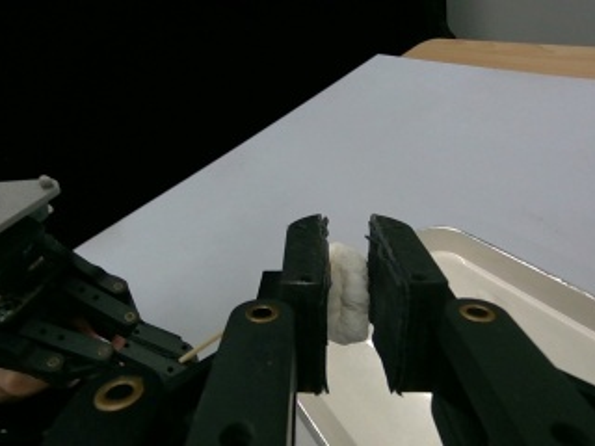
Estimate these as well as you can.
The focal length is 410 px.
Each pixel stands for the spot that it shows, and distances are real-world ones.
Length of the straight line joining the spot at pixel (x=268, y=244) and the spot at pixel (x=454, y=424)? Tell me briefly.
It's about 30.8 centimeters.

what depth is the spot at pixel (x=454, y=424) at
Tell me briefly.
It's roughly 6.1 centimeters from the lens.

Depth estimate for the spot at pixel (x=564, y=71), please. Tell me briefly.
Roughly 40.5 centimeters.

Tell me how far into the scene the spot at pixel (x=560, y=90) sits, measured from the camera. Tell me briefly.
Looks like 36.0 centimeters.

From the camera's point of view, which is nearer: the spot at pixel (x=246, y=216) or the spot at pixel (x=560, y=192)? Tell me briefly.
It's the spot at pixel (x=560, y=192).

